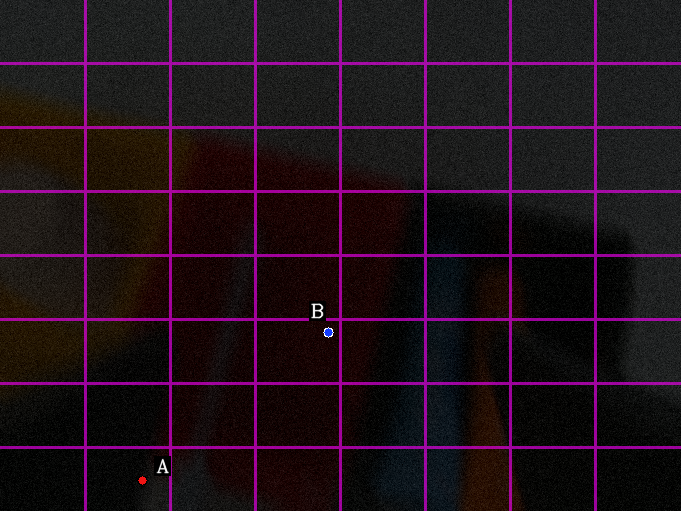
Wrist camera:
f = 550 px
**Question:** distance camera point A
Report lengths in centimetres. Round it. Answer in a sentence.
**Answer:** From the viewpoint of this photo, point A is 12 centimetres away.

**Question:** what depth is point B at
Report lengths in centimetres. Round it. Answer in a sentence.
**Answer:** Seen from the camera, point B lies at a depth of 34 centimetres.

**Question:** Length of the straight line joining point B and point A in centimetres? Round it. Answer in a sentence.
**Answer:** The segment joining point B and point A has a length of 22 centimetres.

